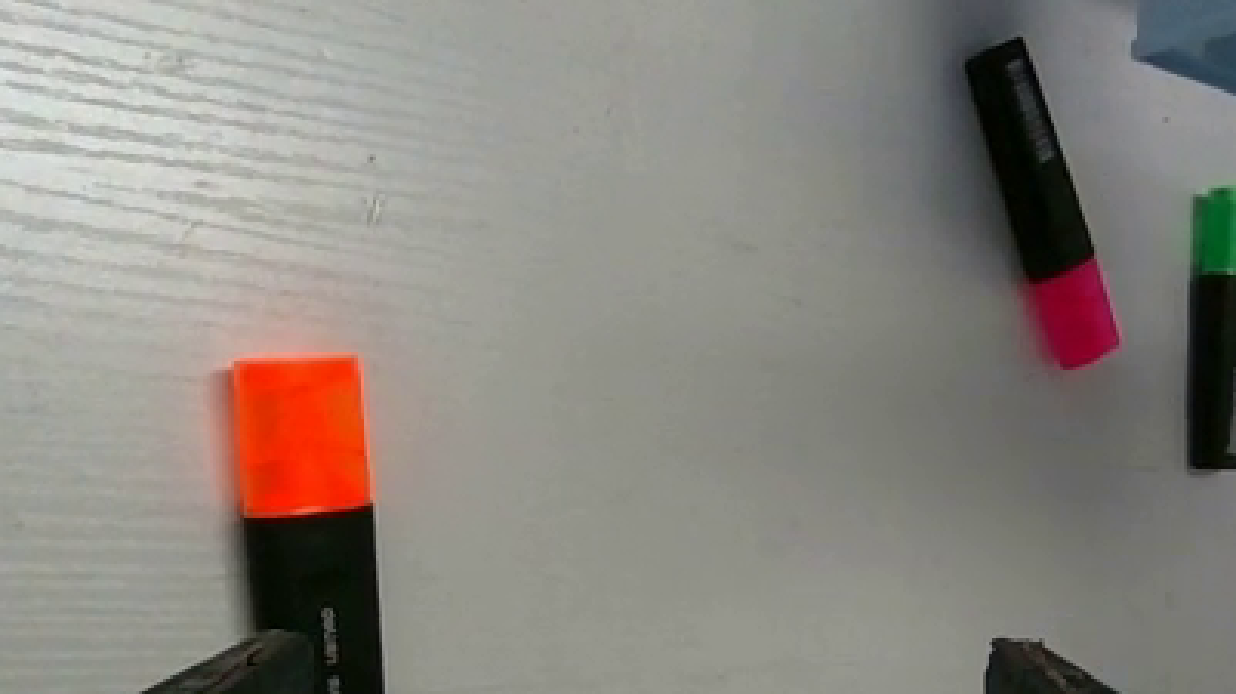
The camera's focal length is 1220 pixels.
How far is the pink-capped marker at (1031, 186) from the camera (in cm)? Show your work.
Real size ≈ 10.5 cm
Edges: (989, 50), (1087, 366)
Apparent size = √((1087 - 989)² + (366 - 50)²) = 331 px
Distance from the camera = focal length × real size / apparent size = 1220 × 10.5 / 331 = 38.7 cm
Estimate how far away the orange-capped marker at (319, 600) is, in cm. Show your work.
Real size ≈ 2.5 cm
Edges: (253, 606), (376, 595)
Apparent size = √((376 - 253)² + (606 - 595)²) = 123 px
Distance from the camera = focal length × real size / apparent size = 1220 × 2.5 / 123 = 24.8 cm
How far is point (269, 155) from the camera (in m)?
0.254
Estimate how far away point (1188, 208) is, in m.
0.450
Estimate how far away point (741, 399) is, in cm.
33.2
